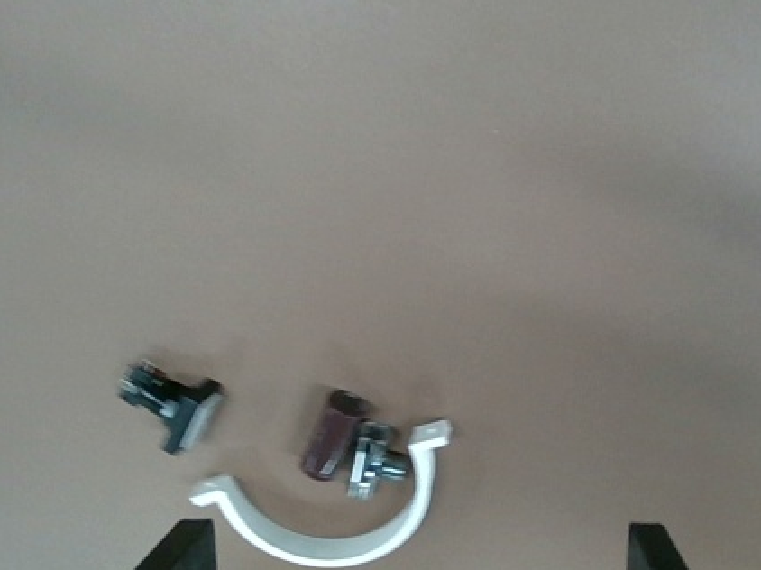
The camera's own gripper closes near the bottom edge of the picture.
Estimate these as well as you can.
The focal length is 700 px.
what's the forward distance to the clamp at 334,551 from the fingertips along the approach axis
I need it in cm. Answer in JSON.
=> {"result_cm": 36}
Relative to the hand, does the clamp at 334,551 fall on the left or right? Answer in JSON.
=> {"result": "left"}
